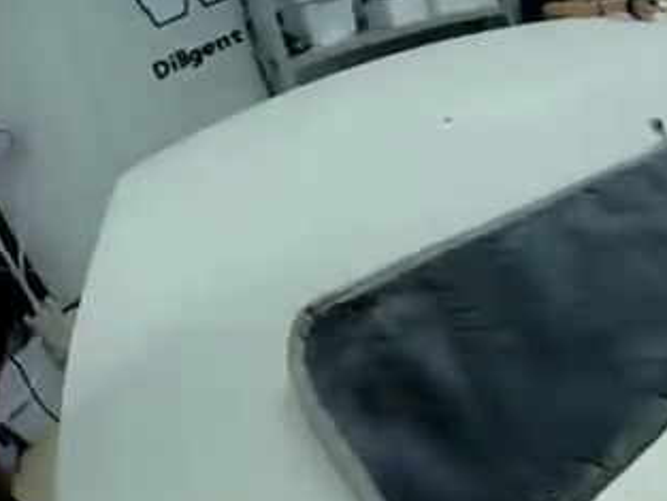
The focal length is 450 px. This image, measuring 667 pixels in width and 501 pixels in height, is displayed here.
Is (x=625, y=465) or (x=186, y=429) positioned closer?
(x=625, y=465)

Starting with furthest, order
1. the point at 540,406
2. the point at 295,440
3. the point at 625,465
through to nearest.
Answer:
the point at 295,440 → the point at 540,406 → the point at 625,465

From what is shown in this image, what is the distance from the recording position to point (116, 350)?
35.8 centimetres

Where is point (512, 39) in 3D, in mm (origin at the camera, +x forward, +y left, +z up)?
(920, -378, 509)

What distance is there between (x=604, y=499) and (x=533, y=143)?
0.35 meters

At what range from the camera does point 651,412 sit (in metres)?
0.15

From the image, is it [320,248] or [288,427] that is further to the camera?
[320,248]

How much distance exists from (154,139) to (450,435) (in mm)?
2603

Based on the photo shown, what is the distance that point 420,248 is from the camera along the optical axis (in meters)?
0.32

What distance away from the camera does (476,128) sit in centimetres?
47.6

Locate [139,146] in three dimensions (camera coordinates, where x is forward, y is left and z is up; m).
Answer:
(2.389, 1.138, 0.612)

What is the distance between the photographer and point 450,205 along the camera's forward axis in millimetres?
352

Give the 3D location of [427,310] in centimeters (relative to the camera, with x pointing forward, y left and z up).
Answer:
(24.7, -5.2, -3.3)

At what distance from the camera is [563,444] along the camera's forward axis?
153 mm

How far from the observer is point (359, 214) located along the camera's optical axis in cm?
38.8

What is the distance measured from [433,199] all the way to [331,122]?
1.104ft

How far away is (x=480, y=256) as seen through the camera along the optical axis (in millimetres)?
274

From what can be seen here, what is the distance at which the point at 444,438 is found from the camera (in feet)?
0.57

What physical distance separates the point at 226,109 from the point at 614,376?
8.661ft

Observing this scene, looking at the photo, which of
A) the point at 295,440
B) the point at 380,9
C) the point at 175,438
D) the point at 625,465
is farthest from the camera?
the point at 380,9

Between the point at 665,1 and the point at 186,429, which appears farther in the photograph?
the point at 665,1

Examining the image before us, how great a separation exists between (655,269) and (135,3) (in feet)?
8.90

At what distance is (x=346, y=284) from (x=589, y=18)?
131.9cm
